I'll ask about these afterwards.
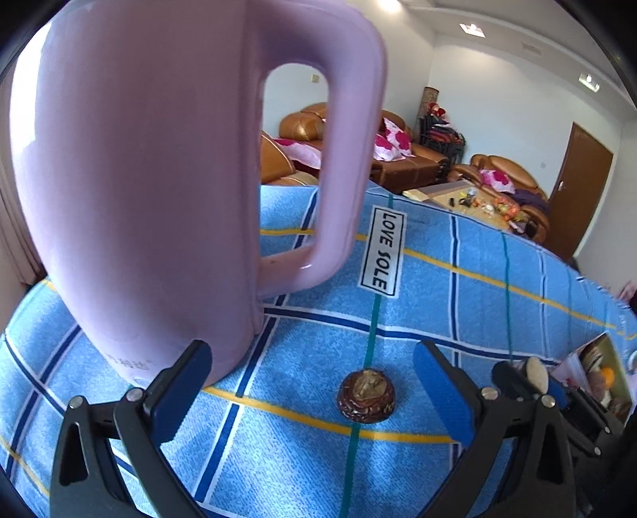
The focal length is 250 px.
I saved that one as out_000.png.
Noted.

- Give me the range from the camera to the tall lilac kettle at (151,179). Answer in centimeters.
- ~6.1 cm
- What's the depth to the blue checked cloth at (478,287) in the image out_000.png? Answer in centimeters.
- ~20.4 cm
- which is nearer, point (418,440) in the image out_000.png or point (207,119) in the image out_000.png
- point (207,119) in the image out_000.png
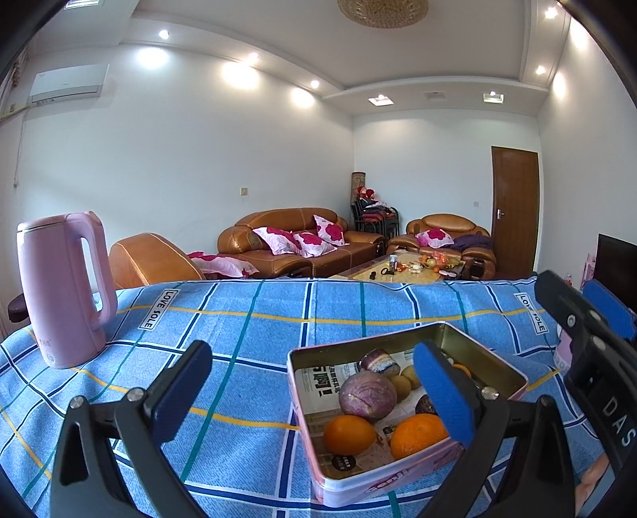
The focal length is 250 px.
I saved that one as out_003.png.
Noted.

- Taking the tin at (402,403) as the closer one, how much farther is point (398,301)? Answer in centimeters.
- ~13.1 cm
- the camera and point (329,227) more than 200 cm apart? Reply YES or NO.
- YES
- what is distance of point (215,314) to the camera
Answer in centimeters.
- ~33.1 cm
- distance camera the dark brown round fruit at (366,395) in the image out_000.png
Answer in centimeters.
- ~13.0 cm
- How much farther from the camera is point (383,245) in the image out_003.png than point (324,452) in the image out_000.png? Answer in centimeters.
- 333.0 cm
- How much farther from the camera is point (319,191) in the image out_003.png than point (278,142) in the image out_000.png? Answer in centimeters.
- 244.5 cm
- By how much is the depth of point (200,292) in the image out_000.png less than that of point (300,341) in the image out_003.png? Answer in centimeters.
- 20.2 cm
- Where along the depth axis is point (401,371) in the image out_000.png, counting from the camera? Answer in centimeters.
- ~15.9 cm
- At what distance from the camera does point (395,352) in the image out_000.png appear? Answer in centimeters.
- ~16.7 cm
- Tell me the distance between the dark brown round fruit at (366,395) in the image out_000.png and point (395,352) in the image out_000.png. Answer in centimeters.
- ~5.0 cm
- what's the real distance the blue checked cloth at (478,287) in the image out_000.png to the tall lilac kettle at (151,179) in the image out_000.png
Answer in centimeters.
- ~26.5 cm
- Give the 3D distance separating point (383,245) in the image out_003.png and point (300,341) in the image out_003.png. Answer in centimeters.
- ~335.2 cm
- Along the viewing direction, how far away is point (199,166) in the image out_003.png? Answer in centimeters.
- ~212.1 cm
